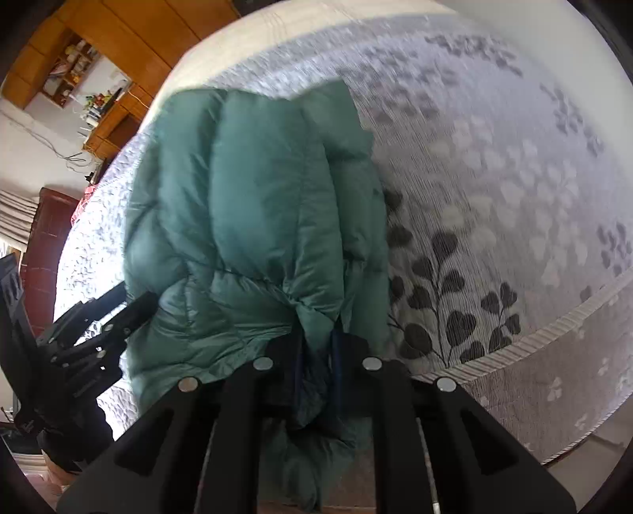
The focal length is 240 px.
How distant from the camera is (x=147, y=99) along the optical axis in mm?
1529

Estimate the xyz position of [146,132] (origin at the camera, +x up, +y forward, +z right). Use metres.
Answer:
(0.342, 0.456, -0.449)

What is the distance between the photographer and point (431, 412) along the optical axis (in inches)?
2.37

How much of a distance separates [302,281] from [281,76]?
15.50 inches

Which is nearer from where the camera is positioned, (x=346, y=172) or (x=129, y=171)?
(x=346, y=172)

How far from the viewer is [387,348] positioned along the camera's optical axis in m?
0.180

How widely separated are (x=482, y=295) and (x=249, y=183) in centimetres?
18.7

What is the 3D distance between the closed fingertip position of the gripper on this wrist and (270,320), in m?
0.028

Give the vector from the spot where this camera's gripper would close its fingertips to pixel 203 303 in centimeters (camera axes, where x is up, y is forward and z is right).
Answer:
(0.9, 2.0, -7.7)

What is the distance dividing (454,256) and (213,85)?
0.557 meters

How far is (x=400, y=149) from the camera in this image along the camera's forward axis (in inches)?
8.65

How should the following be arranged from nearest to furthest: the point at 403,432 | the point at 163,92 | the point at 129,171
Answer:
the point at 403,432, the point at 129,171, the point at 163,92

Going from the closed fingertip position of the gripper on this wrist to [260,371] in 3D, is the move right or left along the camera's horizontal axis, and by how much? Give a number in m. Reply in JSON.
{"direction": "left", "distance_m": 0.019}

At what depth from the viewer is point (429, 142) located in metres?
0.211

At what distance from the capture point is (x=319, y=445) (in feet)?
0.328

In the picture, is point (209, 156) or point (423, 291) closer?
point (209, 156)

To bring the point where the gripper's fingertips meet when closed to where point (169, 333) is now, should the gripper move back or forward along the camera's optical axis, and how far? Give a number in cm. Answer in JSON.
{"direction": "forward", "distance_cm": 2.4}

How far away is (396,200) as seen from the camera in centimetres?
20.7

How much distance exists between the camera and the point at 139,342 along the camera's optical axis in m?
0.149

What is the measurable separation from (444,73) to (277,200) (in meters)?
0.323

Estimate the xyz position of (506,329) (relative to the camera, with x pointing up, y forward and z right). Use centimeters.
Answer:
(-5.5, 14.9, 15.4)

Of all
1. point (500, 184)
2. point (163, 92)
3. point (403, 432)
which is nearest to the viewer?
point (403, 432)

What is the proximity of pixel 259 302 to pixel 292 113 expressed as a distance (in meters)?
0.106

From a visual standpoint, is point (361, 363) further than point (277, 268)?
No

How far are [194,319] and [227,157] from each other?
107 millimetres

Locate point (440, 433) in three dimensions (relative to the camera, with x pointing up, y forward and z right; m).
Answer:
(-0.050, 0.051, 0.036)

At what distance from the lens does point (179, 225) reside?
0.448 ft
